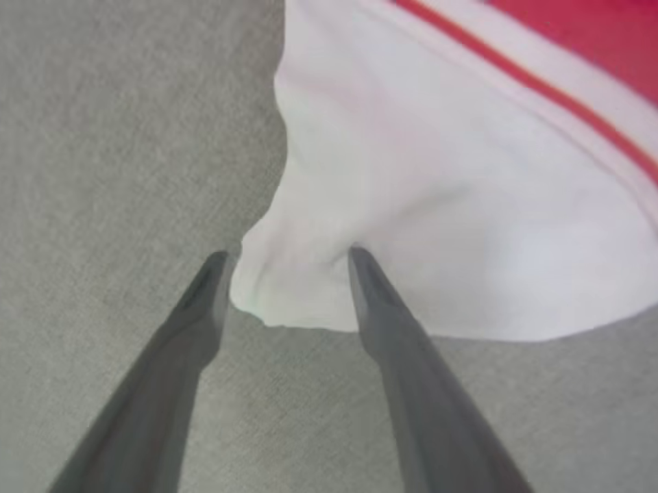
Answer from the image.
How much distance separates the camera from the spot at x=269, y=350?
0.135 meters.
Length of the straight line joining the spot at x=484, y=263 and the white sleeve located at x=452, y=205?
0.023 meters.
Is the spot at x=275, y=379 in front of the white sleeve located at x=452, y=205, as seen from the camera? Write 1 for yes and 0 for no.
0
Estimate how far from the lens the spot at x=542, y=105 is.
0.097 meters.
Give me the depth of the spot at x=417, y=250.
0.115 meters.
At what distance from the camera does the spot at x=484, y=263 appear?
0.114 meters.
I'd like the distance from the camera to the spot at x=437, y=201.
0.109 meters.
